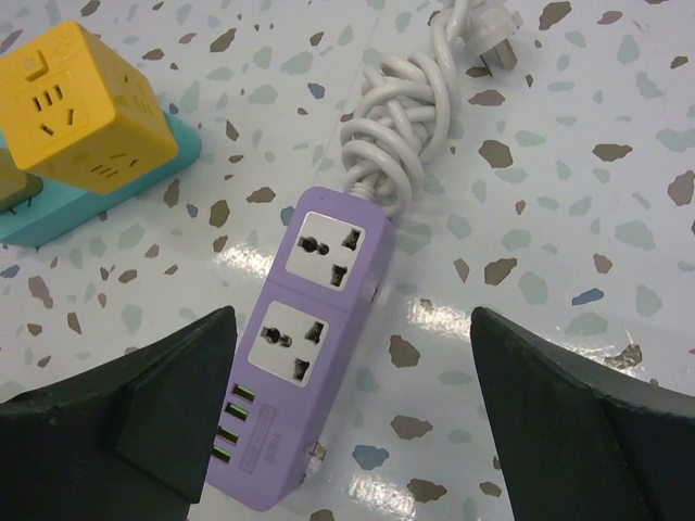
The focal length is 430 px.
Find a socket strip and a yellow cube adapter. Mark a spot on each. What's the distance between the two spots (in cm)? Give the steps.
Socket strip: pixel (274, 415), depth ~ 20.4 cm
Yellow cube adapter: pixel (83, 124), depth ~ 20.4 cm
Offset across the image ~ 16.8 cm
Depth offset = 20.4 - 20.4 = 0.0 cm
Distance = sqrt(offset across the image**2 + depth offset**2) = sqrt(16.8**2 + 0.0**2) = 16.8 cm
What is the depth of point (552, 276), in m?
0.226
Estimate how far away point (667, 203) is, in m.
0.223
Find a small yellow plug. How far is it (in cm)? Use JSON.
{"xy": [20, 185], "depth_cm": 25.6}
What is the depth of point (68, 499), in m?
0.067
